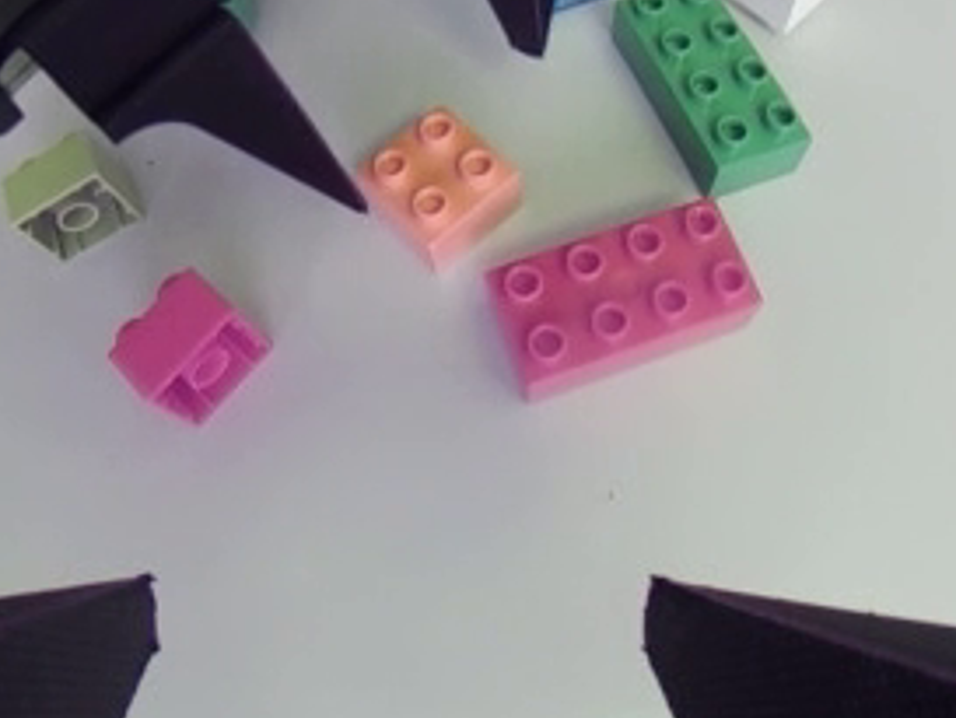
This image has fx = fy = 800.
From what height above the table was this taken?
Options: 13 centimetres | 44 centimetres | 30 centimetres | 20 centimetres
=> 20 centimetres
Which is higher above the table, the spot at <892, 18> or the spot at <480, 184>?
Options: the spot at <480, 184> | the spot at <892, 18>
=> the spot at <480, 184>
